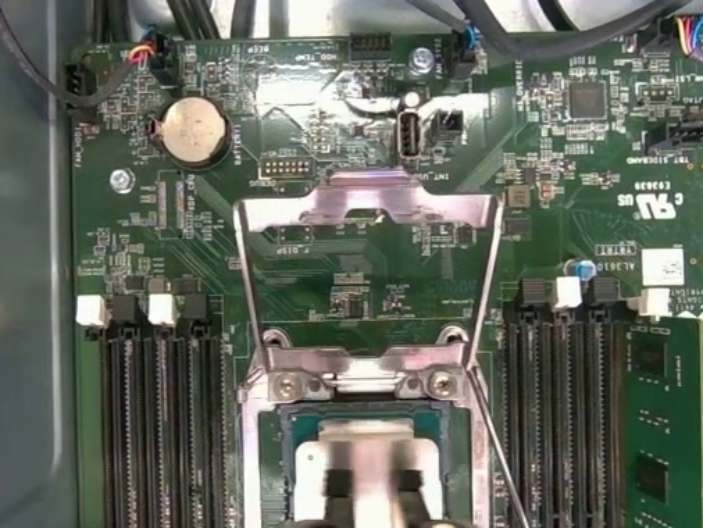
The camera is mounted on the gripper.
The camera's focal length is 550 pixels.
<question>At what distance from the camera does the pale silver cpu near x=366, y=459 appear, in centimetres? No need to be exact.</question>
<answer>It's about 16 centimetres away.</answer>
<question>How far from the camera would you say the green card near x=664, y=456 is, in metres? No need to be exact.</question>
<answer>It's 0.15 metres away.</answer>
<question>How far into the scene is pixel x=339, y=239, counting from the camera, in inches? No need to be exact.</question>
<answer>Around 7 inches.</answer>
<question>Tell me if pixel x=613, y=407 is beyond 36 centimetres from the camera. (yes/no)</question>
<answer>No.</answer>
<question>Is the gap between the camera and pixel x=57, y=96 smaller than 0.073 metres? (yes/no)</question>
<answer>No.</answer>
